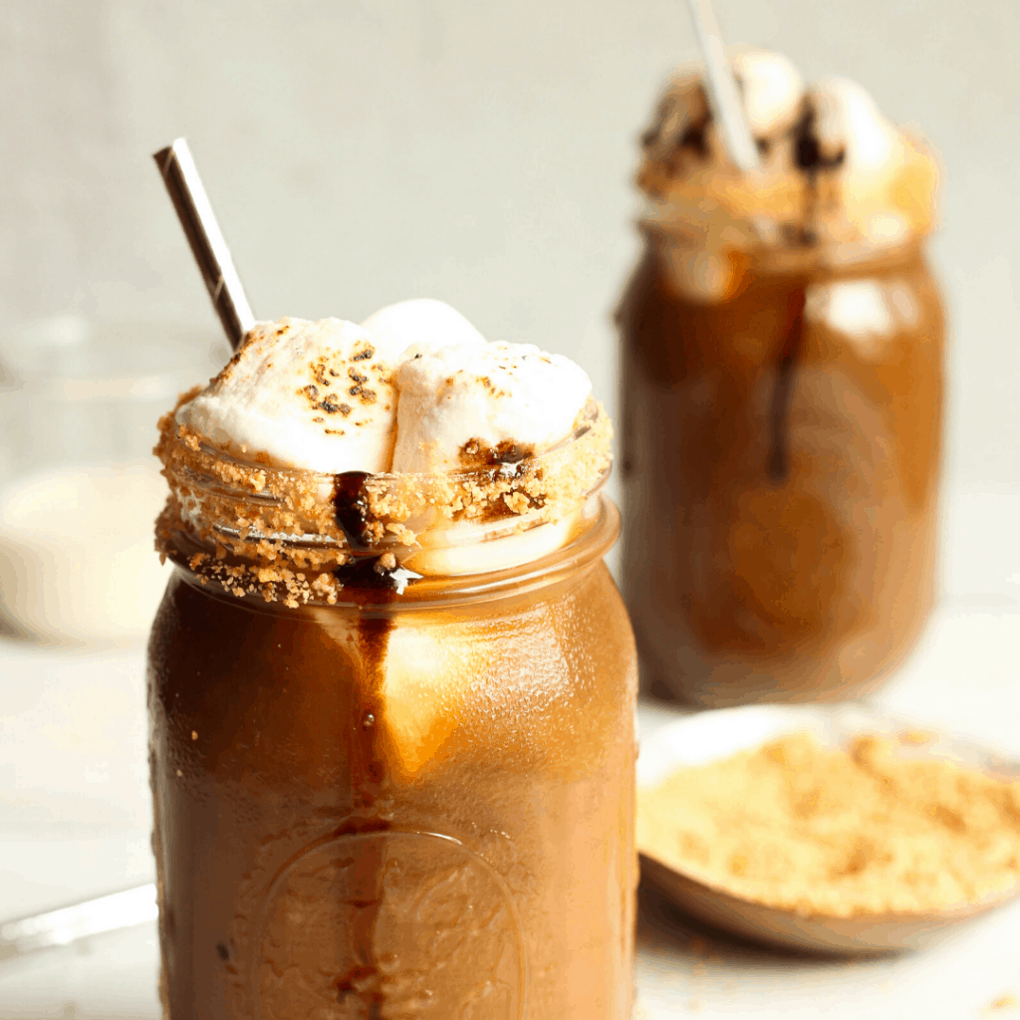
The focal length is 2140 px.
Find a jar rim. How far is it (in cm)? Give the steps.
Pixel: (382, 520)
Opposite edges: (159, 529), (600, 490)
Size in pixels = sqrt((600 - 159)^2 + (529 - 490)^2) = 443 px
Actual size ≈ 7.1 cm
Distance from the camera = focal length * actual size / size in pixels = 2140 * 7.1 / 443 = 34.3 cm
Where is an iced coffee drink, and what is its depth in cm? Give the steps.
Pixel: (781, 392)
Opposite edges: (771, 698), (787, 61)
Size in pixels = sqrt((787 - 771)^2 + (698 - 61)^2) = 637 px
Actual size ≈ 17.4 cm
Distance from the camera = focal length * actual size / size in pixels = 2140 * 17.4 / 637 = 58.5 cm
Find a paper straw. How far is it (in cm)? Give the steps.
Pixel: (205, 240)
Opposite edges: (168, 145), (240, 344)
Size in pixels = sqrt((240 - 168)^2 + (344 - 145)^2) = 212 px
Actual size ≈ 3.7 cm
Distance from the camera = focal length * actual size / size in pixels = 2140 * 3.7 / 212 = 37.3 cm
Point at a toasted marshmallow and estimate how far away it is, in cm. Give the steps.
Pixel: (302, 397)
Opposite edges: (181, 406), (395, 399)
Size in pixels = sqrt((395 - 181)^2 + (406 - 399)^2) = 214 px
Actual size ≈ 3.5 cm
Distance from the camera = focal length * actual size / size in pixels = 2140 * 3.5 / 214 = 35.0 cm
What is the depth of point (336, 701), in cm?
34.9
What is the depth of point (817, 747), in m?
0.548
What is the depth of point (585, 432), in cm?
35.9
